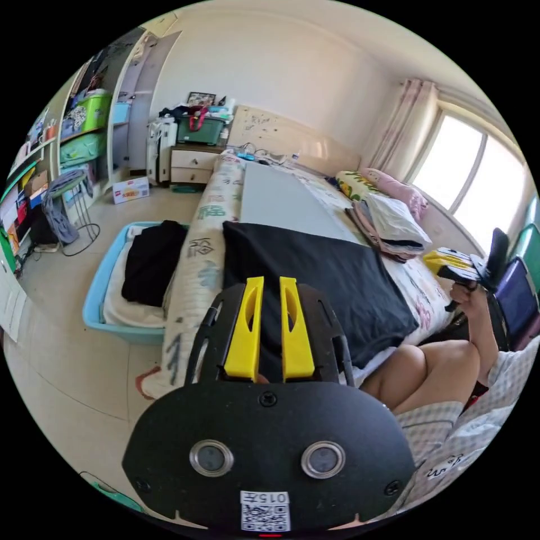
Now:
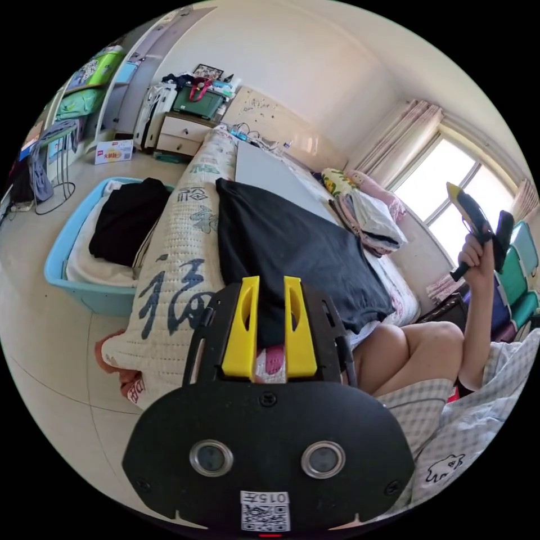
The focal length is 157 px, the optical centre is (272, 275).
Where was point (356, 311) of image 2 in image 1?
[365, 346]
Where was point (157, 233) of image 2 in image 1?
[174, 294]
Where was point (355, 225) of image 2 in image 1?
[373, 234]
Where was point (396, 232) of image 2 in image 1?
[417, 234]
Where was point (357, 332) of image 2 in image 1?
[362, 367]
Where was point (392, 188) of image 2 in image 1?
[410, 179]
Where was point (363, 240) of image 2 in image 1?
[383, 249]
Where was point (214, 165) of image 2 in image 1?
[220, 203]
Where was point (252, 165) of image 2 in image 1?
[260, 191]
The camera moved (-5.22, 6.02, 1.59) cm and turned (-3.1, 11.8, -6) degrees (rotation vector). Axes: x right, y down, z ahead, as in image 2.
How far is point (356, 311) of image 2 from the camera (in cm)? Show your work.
Match in image 1: (365, 346)
Lens distortion: too large to triangulate
Depth by eye ≈ 26.0 cm
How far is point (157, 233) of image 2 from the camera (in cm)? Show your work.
Match in image 1: (174, 294)
Lens distortion: too large to triangulate
Depth by eye ≈ 18.6 cm
